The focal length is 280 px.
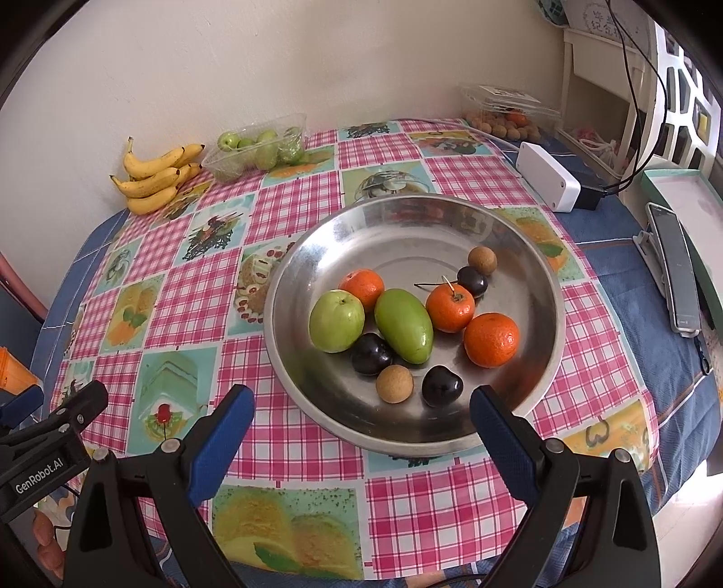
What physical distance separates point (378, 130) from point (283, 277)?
1.235 feet

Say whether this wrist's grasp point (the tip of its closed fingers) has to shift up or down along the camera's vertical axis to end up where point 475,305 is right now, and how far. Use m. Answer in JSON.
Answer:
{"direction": "up", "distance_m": 0.041}

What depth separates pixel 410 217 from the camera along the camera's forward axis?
0.26m

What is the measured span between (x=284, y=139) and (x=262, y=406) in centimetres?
36.6

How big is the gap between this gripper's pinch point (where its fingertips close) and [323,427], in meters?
0.04

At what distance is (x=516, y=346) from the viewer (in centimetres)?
16.2

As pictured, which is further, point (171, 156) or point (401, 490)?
point (171, 156)

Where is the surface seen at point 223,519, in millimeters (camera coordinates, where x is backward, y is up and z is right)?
(-142, -153, -101)

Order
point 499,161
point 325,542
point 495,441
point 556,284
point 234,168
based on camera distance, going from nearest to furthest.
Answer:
point 495,441 < point 325,542 < point 556,284 < point 499,161 < point 234,168

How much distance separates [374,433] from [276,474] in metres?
0.08

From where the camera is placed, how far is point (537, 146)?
0.903 feet

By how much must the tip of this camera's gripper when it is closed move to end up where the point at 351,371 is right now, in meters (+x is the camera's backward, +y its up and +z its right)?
(-0.070, -0.007, -0.007)

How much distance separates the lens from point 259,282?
0.26 meters

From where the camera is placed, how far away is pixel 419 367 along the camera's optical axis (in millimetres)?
193

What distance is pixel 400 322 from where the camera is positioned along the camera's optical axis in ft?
0.59

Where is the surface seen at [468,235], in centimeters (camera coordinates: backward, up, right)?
(-24.5, 7.2, 10.4)

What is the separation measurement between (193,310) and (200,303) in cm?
1.2

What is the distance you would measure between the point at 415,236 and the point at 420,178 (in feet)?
0.37

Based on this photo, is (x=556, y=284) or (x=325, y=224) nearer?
(x=556, y=284)

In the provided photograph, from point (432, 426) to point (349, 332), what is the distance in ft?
0.27

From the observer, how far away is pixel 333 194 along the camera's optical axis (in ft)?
1.07

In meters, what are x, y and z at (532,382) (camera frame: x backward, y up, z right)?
(-0.146, -0.045, 0.109)

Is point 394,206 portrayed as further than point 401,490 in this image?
Yes

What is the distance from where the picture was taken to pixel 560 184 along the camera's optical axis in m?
0.24

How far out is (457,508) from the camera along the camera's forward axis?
5.22 inches

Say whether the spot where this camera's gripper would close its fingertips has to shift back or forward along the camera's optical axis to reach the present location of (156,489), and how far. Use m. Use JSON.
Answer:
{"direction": "back", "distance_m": 0.085}

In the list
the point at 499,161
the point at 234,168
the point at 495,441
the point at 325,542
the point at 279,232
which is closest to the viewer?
the point at 495,441
